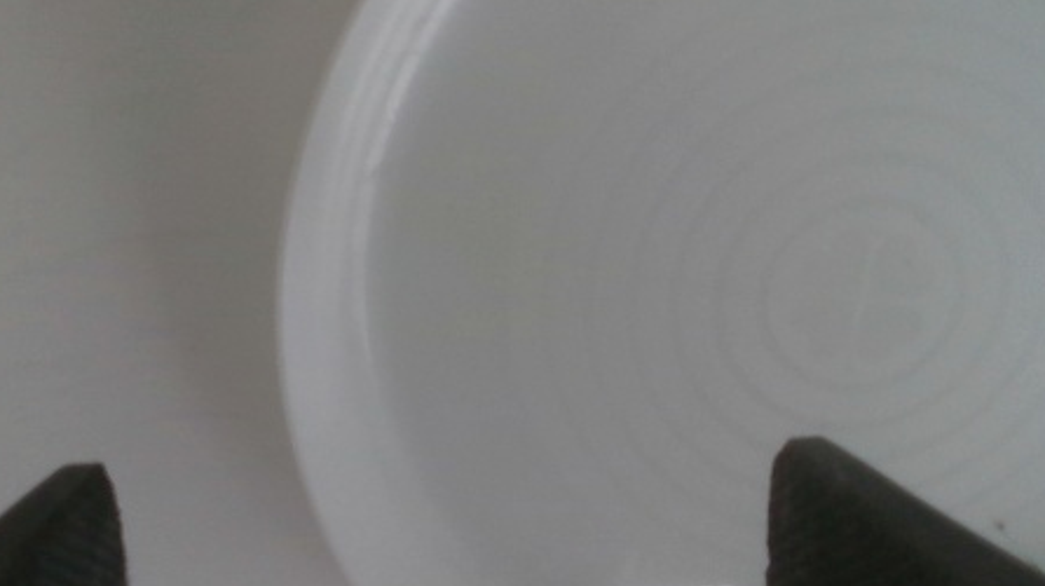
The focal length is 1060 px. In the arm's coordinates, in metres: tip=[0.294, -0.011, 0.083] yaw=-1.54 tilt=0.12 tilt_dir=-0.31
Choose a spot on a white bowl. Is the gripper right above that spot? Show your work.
White bowl: at (734, 184)
Spot straight below the gripper: (429, 366)
Offset right in the picture ≈ 0.049 m
Offset up in the picture ≈ 0.029 m
Picture right, in the arm's axes = (cos(yaw), sin(yaw)) = (cos(-1.54), sin(-1.54)) = (0.031, -1.000)
Picture up, in the arm's axes = (-sin(yaw), cos(yaw)) = (1.000, 0.031)
Move = offset right × picture right + offset up × picture up = 0.049 × (0.031, -1.000) + 0.029 × (1.000, 0.031) = (0.031, -0.048) m
Goal = tip + move = (0.294, -0.011) + (0.031, -0.048) = (0.325, -0.059) m
Distance to move = √(0.031² + (-0.048)²) = 0.057 m
Lined up (within 0.02 m)? 0.057 ≥ 0.02, so no
